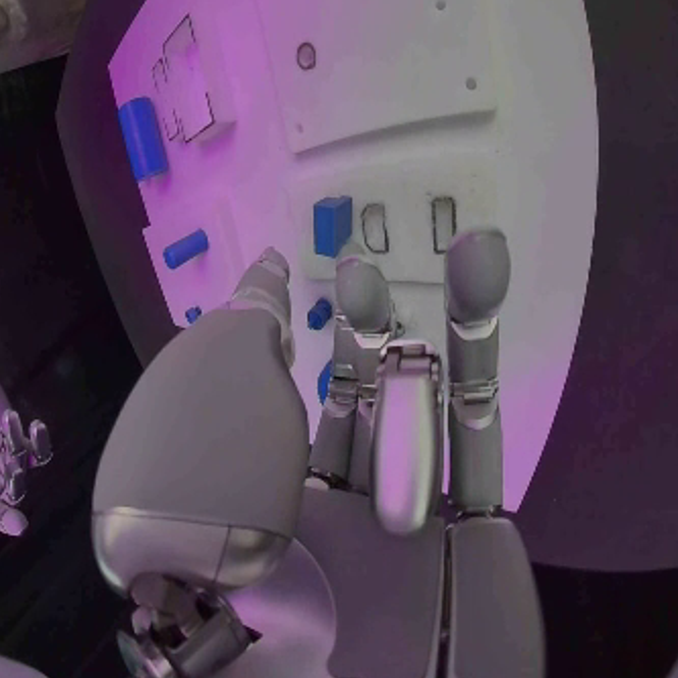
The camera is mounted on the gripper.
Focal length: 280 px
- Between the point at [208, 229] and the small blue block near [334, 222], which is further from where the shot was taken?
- the point at [208, 229]
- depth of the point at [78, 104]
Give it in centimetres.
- approximately 23.0 centimetres
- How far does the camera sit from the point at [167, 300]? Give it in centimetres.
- approximately 26.6 centimetres
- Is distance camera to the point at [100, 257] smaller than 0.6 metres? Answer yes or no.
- yes
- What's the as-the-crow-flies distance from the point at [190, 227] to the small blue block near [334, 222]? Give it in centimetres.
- approximately 14.6 centimetres
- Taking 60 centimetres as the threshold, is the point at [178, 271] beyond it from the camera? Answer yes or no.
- no
